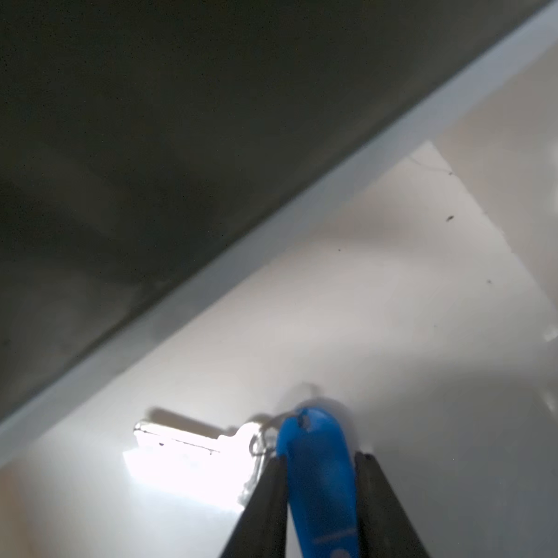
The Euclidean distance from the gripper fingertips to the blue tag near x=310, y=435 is 1.2 centimeters.
